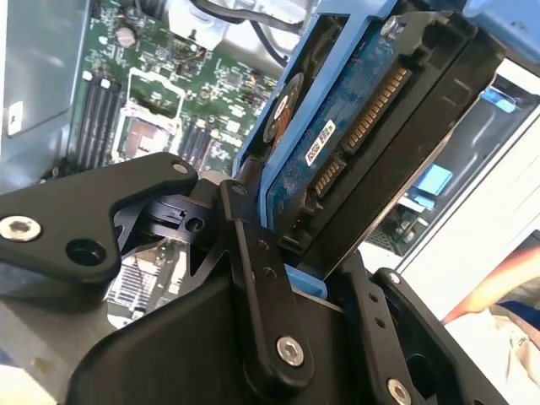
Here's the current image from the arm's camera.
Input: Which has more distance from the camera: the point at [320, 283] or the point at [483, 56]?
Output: The point at [320, 283]
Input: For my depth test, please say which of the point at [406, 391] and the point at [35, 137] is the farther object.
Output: The point at [35, 137]
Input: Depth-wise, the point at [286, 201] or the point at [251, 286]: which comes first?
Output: The point at [251, 286]
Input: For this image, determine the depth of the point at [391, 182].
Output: 9.2 centimeters
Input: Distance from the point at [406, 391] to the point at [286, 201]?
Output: 6.2 centimeters
